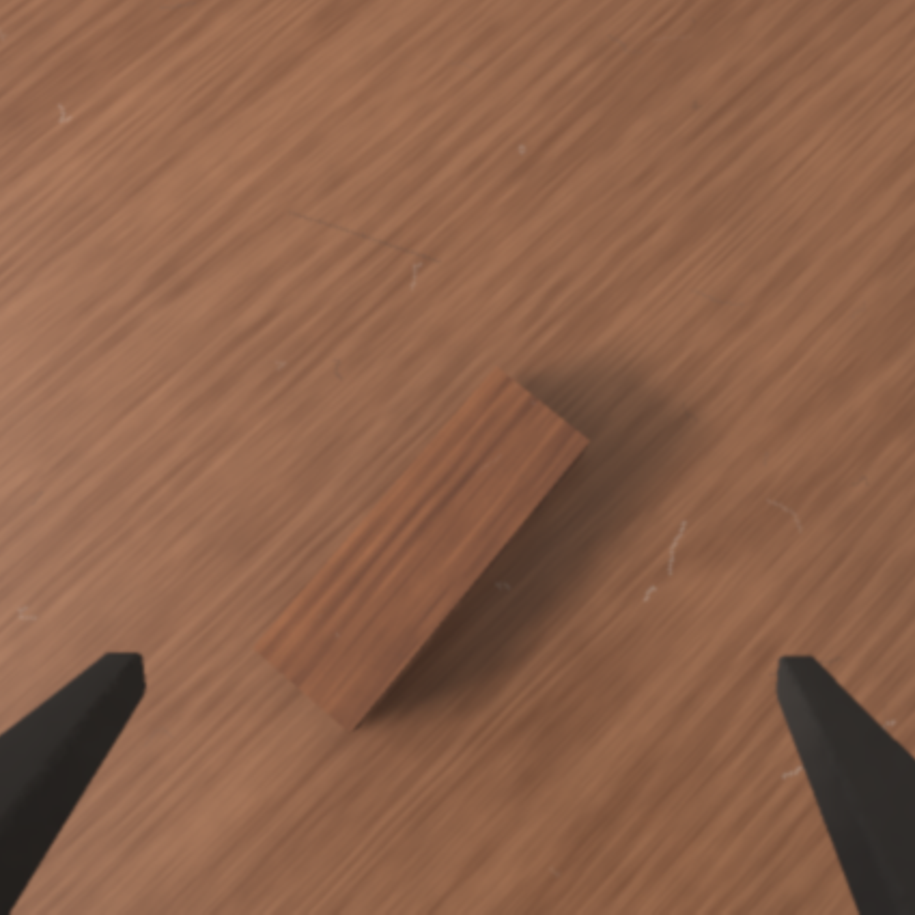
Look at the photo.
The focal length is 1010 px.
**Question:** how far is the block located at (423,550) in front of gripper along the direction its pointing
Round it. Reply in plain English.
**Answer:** Projected onto the approach axis, the distance from the fingertips to the block located at (423,550) comes to 6 cm.

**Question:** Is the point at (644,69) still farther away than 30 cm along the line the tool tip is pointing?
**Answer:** No

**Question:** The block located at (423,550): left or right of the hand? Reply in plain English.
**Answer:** The side of the gripper that the block located at (423,550) is on is the left.

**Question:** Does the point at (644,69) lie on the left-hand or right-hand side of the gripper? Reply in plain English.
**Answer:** With the gripper as reference, the point at (644,69) sits to the right.

